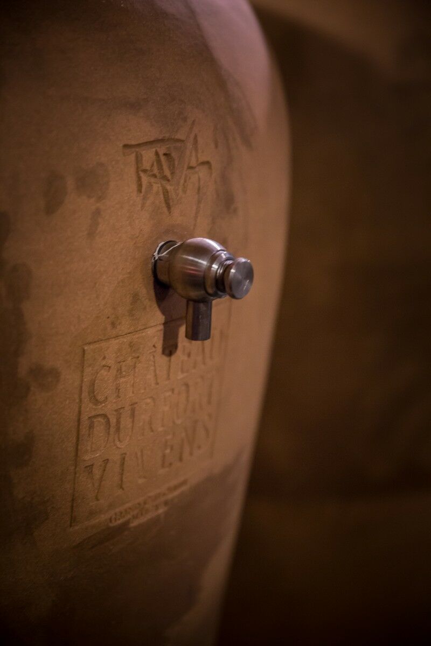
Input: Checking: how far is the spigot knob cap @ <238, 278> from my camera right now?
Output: Around 59.6 cm.
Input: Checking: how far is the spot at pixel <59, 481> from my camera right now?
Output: Around 61.7 cm.
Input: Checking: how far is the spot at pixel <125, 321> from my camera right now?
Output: Around 62.0 cm.
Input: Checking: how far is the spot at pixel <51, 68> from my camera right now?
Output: Around 55.9 cm.
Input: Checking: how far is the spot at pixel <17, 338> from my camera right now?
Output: Around 56.8 cm.
